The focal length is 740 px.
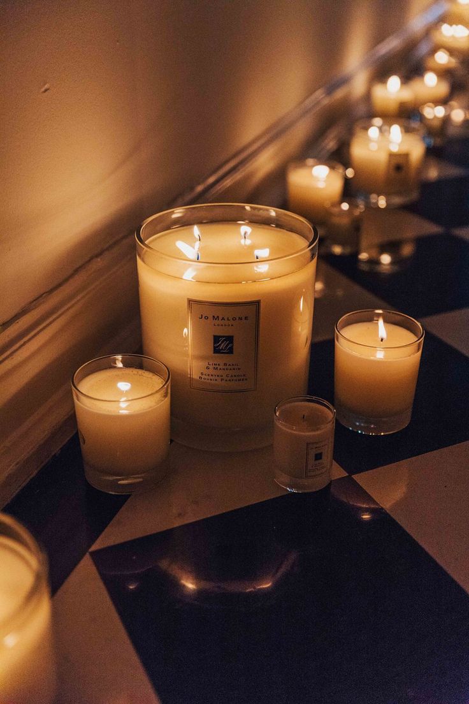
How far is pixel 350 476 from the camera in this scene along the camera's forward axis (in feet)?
2.43

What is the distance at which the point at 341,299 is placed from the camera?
42.7 inches

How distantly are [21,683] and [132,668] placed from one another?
11 centimetres

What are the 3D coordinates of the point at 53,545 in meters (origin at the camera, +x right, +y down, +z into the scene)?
(-0.16, 0.17, 0.65)

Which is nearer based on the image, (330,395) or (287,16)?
(330,395)

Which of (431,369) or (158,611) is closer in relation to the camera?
(158,611)

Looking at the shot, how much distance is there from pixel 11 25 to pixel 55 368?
13.2 inches

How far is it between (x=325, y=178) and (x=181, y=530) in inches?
30.0

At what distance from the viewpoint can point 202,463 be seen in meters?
0.75

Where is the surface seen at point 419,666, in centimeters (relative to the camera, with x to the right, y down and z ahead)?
(14, 23, 55)

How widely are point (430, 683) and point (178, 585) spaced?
0.21m

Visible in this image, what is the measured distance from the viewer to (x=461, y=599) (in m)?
0.60

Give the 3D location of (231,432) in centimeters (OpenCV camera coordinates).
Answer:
(0, 8, 75)

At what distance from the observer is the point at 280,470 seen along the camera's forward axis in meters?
0.71

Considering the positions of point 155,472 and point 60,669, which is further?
point 155,472

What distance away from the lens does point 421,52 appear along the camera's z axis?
2457mm

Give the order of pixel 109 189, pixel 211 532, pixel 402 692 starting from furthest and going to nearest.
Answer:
pixel 109 189 > pixel 211 532 > pixel 402 692

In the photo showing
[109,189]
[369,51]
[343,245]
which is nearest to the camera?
[109,189]

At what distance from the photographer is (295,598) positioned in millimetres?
604

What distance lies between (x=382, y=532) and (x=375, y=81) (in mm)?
1601

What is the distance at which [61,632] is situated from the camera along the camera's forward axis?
57 cm

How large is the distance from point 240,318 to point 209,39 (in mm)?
539

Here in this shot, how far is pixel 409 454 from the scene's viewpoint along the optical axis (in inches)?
30.3
